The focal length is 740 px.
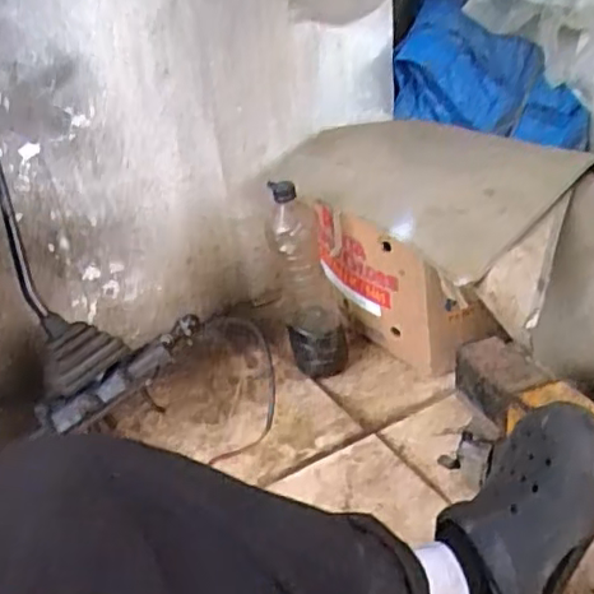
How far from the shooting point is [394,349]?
1132 mm

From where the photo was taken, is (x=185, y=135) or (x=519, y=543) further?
(x=185, y=135)

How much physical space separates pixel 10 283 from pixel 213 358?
0.330 meters

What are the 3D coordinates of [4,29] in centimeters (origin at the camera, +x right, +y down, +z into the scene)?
(-39.2, -35.8, 98.9)

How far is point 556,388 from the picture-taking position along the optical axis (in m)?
0.806

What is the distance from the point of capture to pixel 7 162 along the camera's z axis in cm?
105.6

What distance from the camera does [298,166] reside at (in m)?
1.136

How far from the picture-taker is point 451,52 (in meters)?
1.223

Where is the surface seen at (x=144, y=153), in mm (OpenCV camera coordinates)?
(-236, -223, 1149)

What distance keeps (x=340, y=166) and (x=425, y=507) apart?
0.494m

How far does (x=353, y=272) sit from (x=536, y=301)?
29.0cm

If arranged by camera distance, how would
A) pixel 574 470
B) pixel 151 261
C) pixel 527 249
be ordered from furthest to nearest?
pixel 151 261, pixel 527 249, pixel 574 470

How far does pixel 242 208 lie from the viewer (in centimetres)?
126.5

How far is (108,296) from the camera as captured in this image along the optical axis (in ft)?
3.967

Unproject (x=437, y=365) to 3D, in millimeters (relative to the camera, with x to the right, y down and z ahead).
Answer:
(211, 102, 1113)

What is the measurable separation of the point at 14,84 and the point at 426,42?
2.173 ft

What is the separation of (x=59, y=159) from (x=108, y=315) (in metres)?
0.277

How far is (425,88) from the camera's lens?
4.122 ft

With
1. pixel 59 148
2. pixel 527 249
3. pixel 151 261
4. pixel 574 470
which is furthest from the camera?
pixel 151 261

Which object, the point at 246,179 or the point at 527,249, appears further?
the point at 246,179

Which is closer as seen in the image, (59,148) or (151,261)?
(59,148)

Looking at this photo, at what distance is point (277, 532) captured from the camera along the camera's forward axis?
19.97 inches

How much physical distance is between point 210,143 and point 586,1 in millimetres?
623
